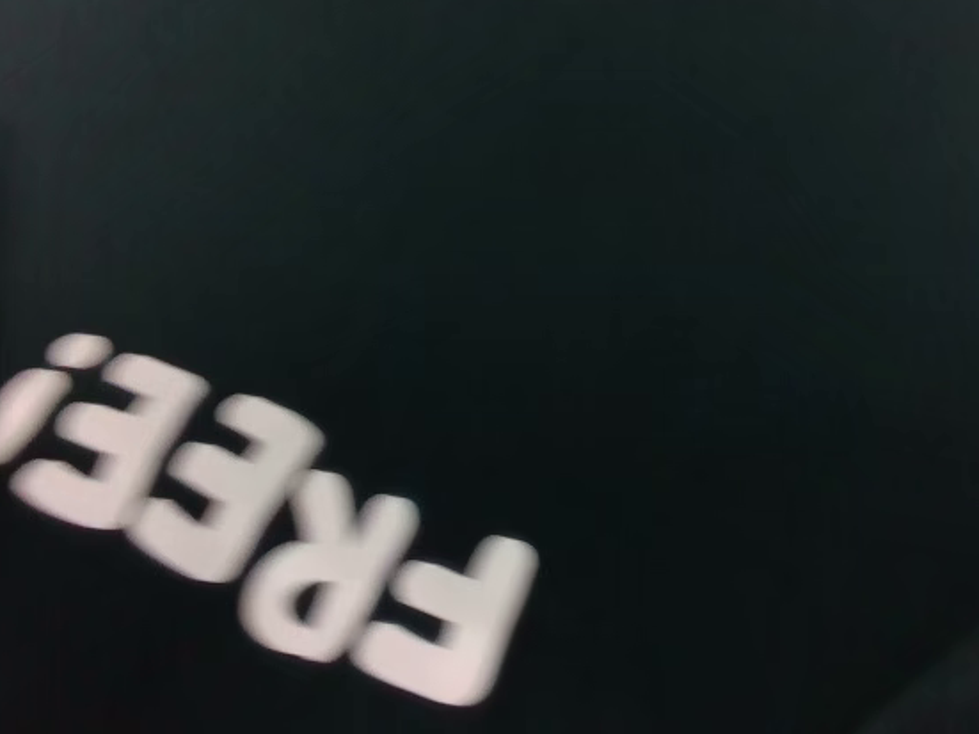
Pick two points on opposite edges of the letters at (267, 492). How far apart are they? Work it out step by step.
Real size ≈ 5.1 cm
Edges: (217, 582), (308, 421)
Size in the image = sqrt((308 - 217)^2 + (582 - 421)^2) = 185 px
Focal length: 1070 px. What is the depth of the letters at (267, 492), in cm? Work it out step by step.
Depth = focal length * real size / size in the image = 1070 * 5.1 / 185 = 29.5 cm
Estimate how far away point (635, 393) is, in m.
0.31
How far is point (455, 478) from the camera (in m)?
0.30
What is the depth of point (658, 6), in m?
0.39
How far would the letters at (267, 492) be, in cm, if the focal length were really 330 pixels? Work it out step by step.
Depth = focal length * real size / size in the image = 330 * 5.1 / 185 = 9.1 cm
